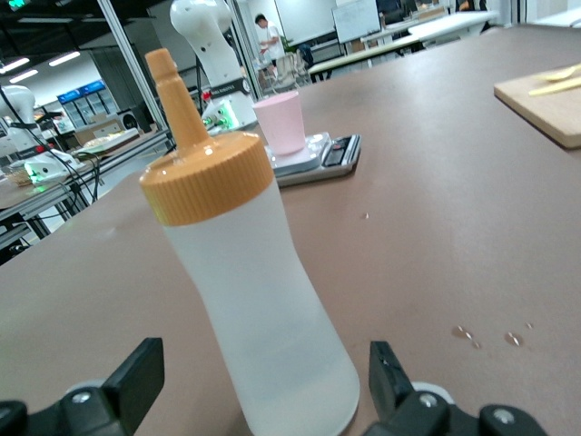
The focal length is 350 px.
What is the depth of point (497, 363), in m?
0.194
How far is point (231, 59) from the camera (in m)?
1.083
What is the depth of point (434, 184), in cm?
40.4
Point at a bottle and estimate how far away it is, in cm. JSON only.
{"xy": [212, 194], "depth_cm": 12.1}
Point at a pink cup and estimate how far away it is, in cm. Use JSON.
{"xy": [279, 113], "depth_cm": 52.3}
